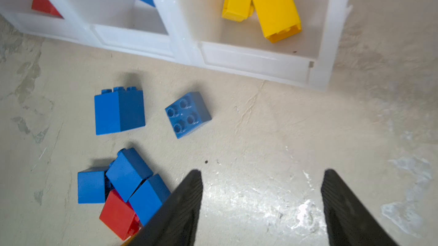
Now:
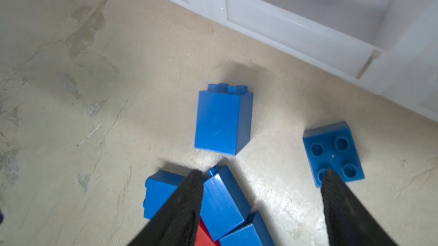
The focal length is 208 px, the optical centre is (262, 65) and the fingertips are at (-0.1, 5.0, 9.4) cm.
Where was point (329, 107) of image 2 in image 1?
[188, 85]
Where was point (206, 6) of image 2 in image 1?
[88, 39]
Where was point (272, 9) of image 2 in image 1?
[118, 30]
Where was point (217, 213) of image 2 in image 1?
[125, 181]
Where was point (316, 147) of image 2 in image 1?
[170, 111]
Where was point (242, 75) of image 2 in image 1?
[134, 80]
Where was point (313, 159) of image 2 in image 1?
[171, 119]
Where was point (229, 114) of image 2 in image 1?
[114, 106]
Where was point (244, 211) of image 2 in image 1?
[144, 174]
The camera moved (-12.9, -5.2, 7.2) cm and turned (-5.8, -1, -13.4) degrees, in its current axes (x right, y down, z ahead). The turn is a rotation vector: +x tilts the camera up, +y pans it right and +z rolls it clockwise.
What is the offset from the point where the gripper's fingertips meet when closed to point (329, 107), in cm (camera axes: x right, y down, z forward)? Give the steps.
Same point in image 1: (188, 85)
Lens distortion: small
Without the rotation = (188, 85) rotated by (5.8, 1, 13.4) degrees = (192, 47)
Disparity in x = 192 − 329 = -137 px
Pixels from centre = 192 − 262 = -70 px
Depth = (focal length × move right − pixels from centre × move ahead) / disparity = (208 × (-12.9) − (-70) × 7.2) / (-137) = (-2683.2 − (-504)) / (-137) = -2179.2 / (-137) = 15.9 cm
Right of the camera ≈ 5.1 cm
Down from the camera ≈ 3.0 cm
From the fingertips = (right, down, depth) − fingertips = (5.1, 3.0, 15.9) − (-0.1, 5.0, 9.4) = (5.2, -2.0, 6.5) cm
Between the fingers? no
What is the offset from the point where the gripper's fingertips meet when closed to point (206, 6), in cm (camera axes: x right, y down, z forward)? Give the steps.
Same point in image 1: (88, 39)
Lens distortion: small
Without the rotation = (88, 39) rotated by (5.8, 1, 13.4) degrees = (103, -22)
Disparity in x = 103 − 206 = -103 px
Pixels from centre = 103 − 262 = -159 px
Depth = (focal length × move right − pixels from centre × move ahead) / disparity = (208 × (-12.9) − (-159) × 7.2) / (-103) = (-2683.2 − (-1144.8)) / (-103) = -1538.4 / (-103) = 14.9 cm
Right of the camera ≈ -4.0 cm
Down from the camera ≈ -4.0 cm
From the fingertips = (right, down, depth) − fingertips = (-4.0, -4.0, 14.9) − (-0.1, 5.0, 9.4) = (-3.9, -9.0, 5.5) cm
Between the fingers? no
